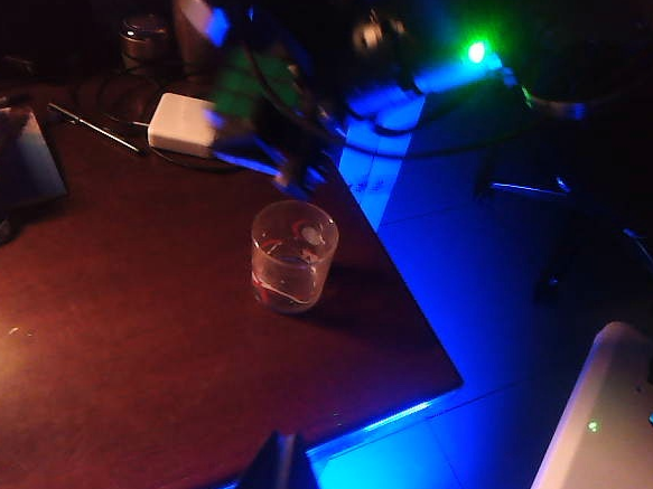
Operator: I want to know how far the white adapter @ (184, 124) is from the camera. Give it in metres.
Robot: roughly 0.620 m
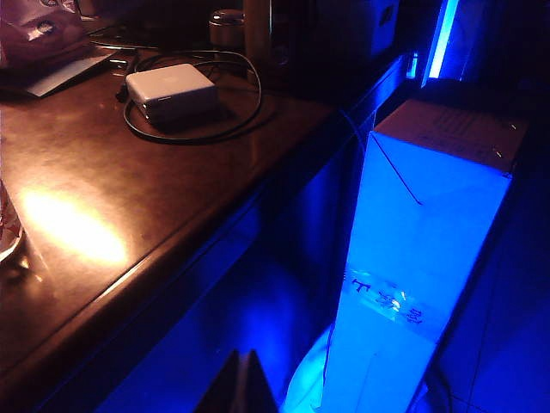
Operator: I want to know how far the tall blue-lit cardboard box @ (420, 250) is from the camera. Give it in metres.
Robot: roughly 0.369 m
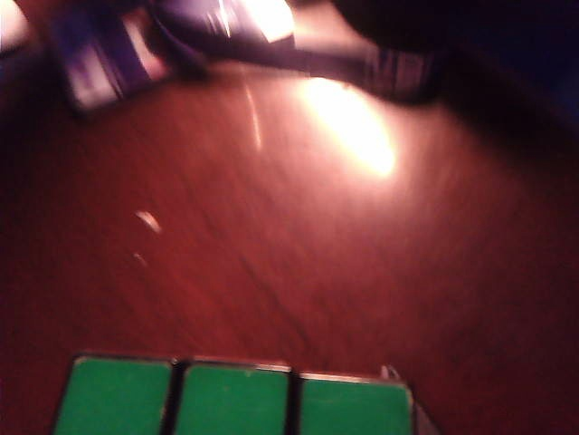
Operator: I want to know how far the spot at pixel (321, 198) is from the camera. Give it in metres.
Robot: roughly 0.154 m
